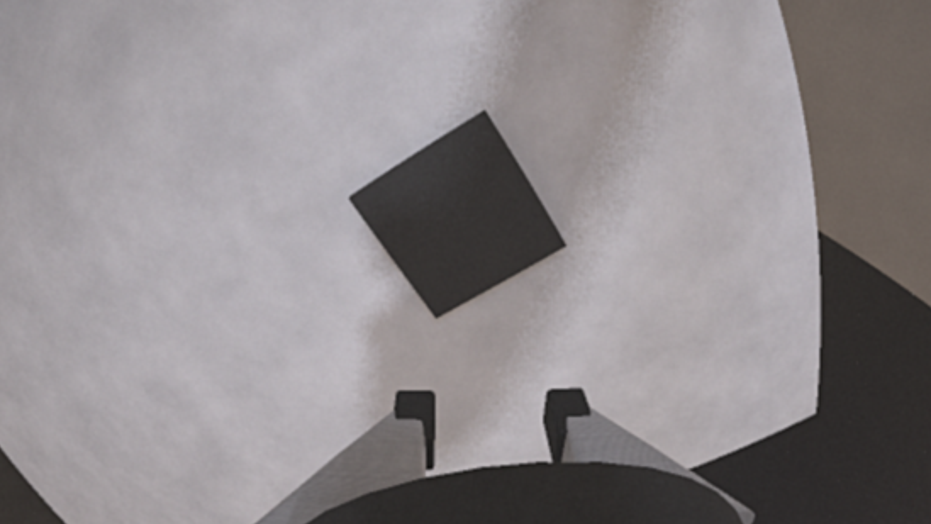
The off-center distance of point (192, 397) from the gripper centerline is 24.3 centimetres to the left.
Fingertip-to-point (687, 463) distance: 41.5 centimetres.
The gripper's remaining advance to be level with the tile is 22.0 centimetres.
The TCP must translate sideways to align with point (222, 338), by 19.4 centimetres to the left.
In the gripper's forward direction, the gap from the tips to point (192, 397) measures 23.6 centimetres.
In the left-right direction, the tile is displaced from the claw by 0.3 centimetres to the left.
